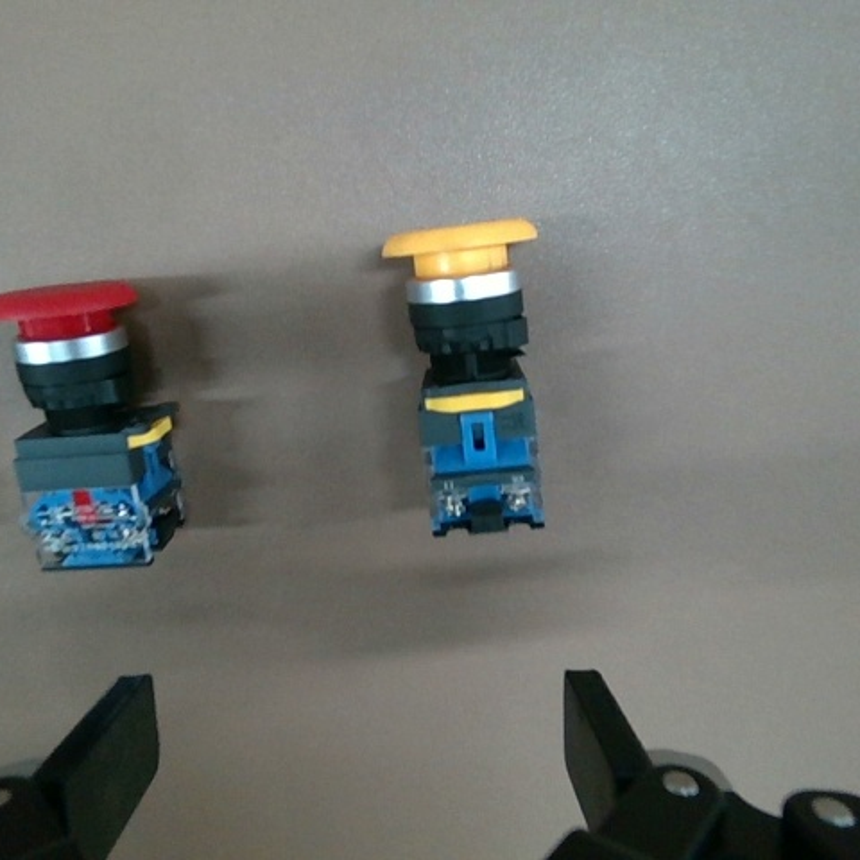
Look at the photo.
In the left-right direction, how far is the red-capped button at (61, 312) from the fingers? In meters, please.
left: 0.075 m
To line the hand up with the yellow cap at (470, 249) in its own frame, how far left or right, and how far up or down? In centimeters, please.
right: 2.7 cm, then up: 10.3 cm
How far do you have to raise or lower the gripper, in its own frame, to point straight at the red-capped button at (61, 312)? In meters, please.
up: 0.088 m
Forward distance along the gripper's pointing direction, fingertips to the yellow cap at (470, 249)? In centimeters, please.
1.8 cm
